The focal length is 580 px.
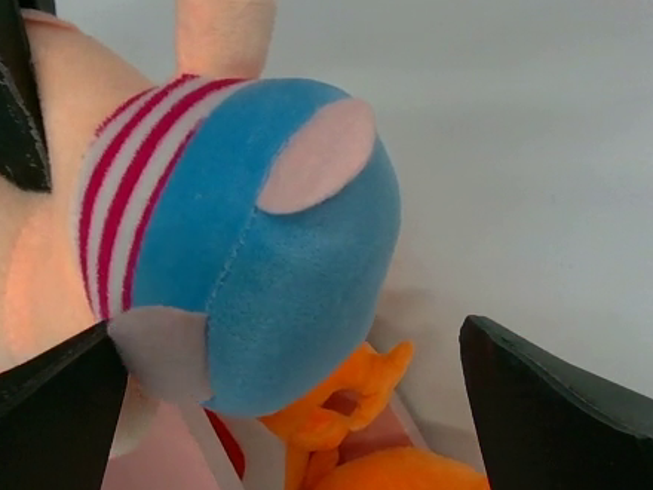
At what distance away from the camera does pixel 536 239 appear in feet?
1.237

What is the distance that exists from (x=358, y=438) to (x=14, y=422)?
0.363 metres

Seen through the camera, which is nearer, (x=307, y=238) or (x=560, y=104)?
(x=307, y=238)

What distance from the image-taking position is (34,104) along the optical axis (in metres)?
0.150

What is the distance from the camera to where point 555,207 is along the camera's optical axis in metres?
0.369

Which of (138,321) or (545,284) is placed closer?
(138,321)

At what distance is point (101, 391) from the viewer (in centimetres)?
12.5

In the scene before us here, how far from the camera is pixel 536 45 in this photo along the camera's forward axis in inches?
14.34

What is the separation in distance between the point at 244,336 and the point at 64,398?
1.60 inches

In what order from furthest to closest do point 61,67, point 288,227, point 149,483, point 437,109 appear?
1. point 437,109
2. point 149,483
3. point 61,67
4. point 288,227

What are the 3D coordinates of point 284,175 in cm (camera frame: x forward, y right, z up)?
(12.2, -0.9, 1.4)

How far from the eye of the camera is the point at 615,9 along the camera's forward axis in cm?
33.9

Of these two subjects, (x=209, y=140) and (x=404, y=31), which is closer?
(x=209, y=140)

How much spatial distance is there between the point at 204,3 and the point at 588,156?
282mm

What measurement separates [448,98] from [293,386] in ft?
0.989

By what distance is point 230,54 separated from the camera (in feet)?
0.494

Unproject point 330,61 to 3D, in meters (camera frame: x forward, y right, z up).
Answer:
(0.447, 0.002, 0.140)

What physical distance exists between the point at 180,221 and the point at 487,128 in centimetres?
30.3

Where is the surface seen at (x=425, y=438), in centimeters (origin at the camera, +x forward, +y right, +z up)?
(43.7, 7.4, -14.6)

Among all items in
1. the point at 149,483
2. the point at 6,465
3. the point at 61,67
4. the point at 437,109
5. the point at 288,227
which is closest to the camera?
the point at 6,465

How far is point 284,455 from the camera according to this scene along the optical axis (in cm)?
40.6

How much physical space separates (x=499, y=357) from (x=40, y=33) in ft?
0.467

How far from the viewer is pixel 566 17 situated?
0.353 metres
